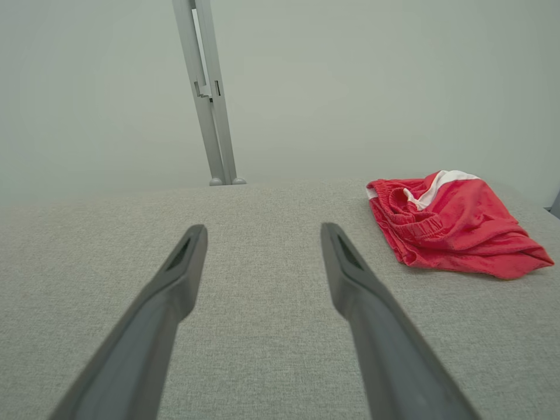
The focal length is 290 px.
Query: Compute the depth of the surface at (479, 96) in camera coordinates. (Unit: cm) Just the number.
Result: 68.9
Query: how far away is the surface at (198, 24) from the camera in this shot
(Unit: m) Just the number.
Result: 0.614
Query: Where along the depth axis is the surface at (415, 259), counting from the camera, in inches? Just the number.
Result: 11.6
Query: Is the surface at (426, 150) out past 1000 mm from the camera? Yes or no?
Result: no
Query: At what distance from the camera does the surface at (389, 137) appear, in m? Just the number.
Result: 0.741
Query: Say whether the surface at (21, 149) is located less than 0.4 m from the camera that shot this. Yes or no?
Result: no
